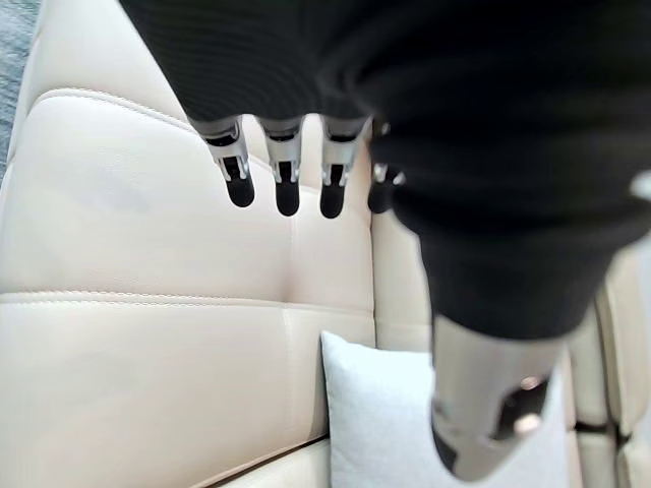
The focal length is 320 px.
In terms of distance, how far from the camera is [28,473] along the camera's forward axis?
9.31 inches

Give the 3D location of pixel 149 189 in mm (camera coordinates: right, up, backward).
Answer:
(-171, 68, -298)

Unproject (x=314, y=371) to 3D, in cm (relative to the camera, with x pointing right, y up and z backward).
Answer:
(-2.7, -16.0, -46.8)

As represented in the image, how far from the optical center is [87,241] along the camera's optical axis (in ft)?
0.883

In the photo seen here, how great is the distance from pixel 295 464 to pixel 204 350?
0.223 metres

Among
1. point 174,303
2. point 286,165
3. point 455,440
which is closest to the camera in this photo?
point 455,440

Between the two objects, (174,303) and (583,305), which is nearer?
(583,305)

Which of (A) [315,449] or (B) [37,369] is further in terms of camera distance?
(A) [315,449]

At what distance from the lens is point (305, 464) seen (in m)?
0.446

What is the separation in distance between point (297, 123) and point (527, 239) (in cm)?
8.9

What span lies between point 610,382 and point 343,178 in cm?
76.5

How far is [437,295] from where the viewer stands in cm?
7.2

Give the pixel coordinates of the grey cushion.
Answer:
(388, 426)

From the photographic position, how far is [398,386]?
1.538 ft

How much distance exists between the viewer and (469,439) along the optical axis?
0.263ft

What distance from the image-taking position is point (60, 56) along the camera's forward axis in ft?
0.932

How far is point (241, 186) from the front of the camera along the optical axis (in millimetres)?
169

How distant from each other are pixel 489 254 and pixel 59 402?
12.84 inches
